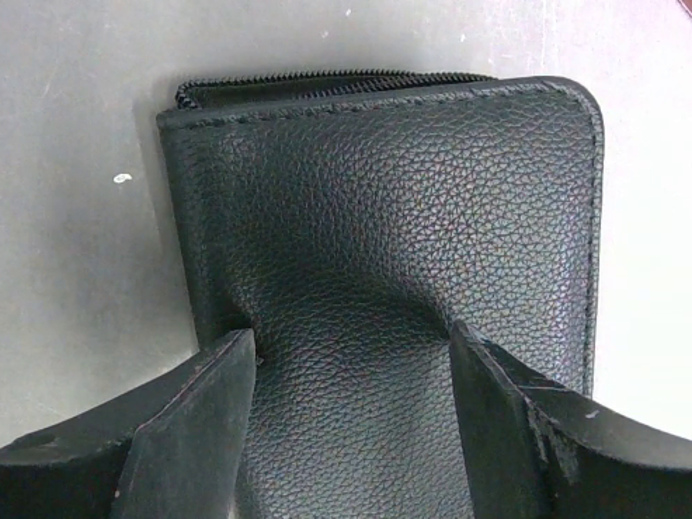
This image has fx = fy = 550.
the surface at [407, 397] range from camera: 6.0 inches
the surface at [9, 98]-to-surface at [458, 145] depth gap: 1.0 inches
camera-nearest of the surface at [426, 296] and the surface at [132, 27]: The surface at [132, 27]
